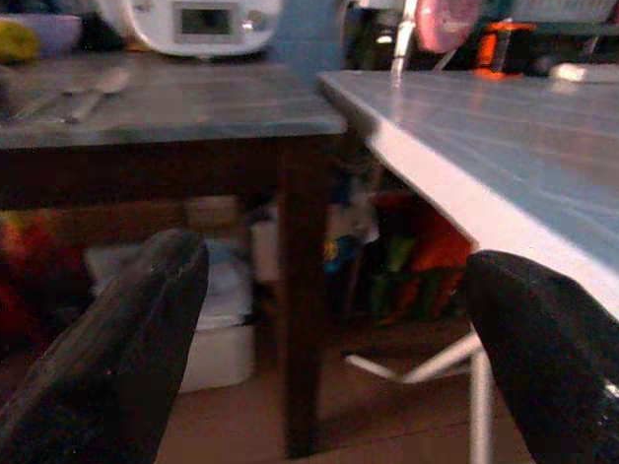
How far into the scene is point (235, 312), counting from the camera? Report lengths in m.
The estimated depth of point (235, 312) from the camera is 0.841 metres.
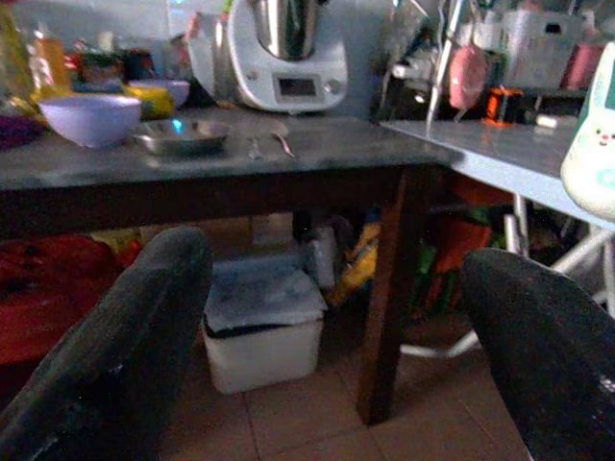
How far into the scene is point (46, 367), counting from the camera? Report lengths in m.
The estimated depth of point (46, 367) from the camera is 0.059 metres.
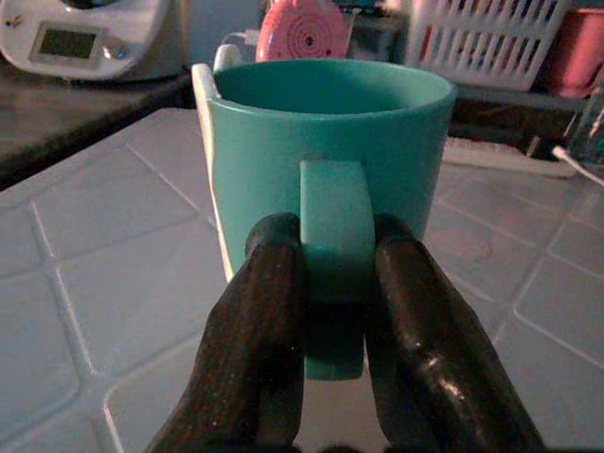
How far into the scene is point (542, 150), counting from the camera? Report lengths in m.
The estimated depth of point (542, 150) from the camera is 0.472 metres.
